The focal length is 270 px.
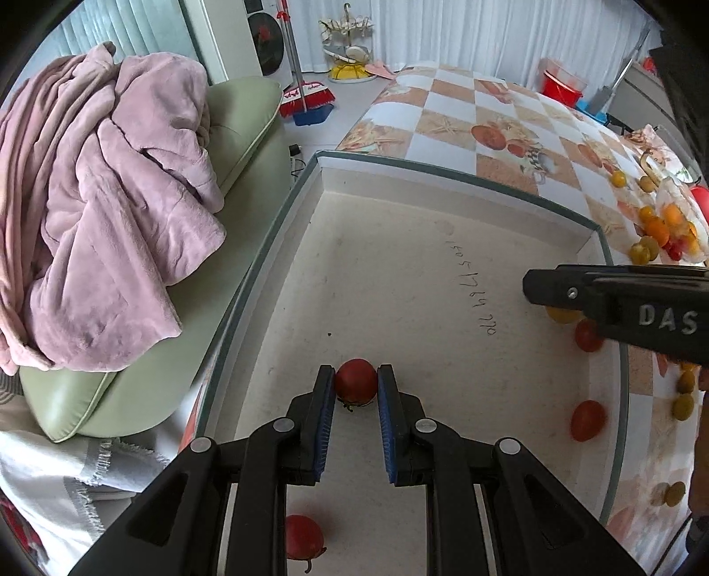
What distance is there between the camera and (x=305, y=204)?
0.531 feet

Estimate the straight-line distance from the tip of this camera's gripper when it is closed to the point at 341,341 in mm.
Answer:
19

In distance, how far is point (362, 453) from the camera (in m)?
0.117

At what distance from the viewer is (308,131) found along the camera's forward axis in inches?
47.73

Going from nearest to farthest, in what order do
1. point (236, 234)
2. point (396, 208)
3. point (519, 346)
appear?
1. point (519, 346)
2. point (396, 208)
3. point (236, 234)

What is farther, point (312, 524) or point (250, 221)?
point (250, 221)

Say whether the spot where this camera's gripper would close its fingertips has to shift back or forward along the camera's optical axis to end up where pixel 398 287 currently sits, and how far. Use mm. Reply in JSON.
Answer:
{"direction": "forward", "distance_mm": 22}

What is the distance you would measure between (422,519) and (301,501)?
6.1cm

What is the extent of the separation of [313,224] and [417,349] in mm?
103

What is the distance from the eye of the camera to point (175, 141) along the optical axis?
267 mm

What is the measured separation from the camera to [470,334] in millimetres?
139

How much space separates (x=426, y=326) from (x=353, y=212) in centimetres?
9.0

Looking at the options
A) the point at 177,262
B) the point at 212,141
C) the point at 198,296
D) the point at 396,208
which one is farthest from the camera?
the point at 198,296

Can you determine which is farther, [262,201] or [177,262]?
[262,201]

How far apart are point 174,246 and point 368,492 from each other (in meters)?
0.404

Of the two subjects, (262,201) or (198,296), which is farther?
(262,201)

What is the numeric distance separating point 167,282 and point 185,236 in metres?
0.084

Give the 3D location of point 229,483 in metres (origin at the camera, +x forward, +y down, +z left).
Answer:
(0.063, 0.055, 0.039)

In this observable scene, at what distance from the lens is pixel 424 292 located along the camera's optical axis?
0.150 metres

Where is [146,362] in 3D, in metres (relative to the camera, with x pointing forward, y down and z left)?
(0.414, 0.118, 0.415)

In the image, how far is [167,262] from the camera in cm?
34.2

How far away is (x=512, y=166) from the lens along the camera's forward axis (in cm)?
21.0

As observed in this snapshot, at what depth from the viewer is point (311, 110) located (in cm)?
116.1

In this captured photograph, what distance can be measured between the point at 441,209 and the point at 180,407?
2.735ft

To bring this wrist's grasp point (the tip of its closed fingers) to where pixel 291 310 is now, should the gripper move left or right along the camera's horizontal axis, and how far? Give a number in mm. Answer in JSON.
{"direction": "left", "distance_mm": 36}

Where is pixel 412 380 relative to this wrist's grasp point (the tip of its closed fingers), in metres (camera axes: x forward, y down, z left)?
(0.000, 0.004, -0.028)

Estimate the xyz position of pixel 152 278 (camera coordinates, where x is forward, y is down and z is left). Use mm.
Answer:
(303, -35, 285)
